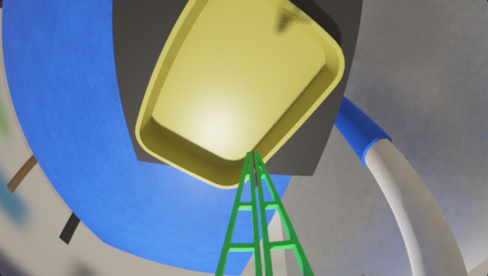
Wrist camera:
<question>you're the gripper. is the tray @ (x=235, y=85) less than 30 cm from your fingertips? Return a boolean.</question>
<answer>true</answer>
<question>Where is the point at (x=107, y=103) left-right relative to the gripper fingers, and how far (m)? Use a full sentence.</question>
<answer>Relative to the jaws, the side-to-side position of the point at (x=107, y=103) is 0.281 m left.</answer>
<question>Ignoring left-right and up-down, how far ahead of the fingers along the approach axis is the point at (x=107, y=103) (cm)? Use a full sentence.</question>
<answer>For the fingertips to be even with the point at (x=107, y=103), the arm must advance 15.4 cm.</answer>
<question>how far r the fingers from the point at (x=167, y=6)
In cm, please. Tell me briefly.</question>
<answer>The point at (x=167, y=6) sits 24.2 cm from the gripper's fingertips.</answer>
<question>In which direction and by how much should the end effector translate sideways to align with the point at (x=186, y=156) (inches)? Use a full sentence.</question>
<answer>The lateral shift required before the jaws line up with the point at (x=186, y=156) is 4.5 in left.</answer>
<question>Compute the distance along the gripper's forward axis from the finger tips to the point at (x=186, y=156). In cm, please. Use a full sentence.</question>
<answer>The along-axis distance from the fingertips to the point at (x=186, y=156) works out to 13.1 cm.</answer>
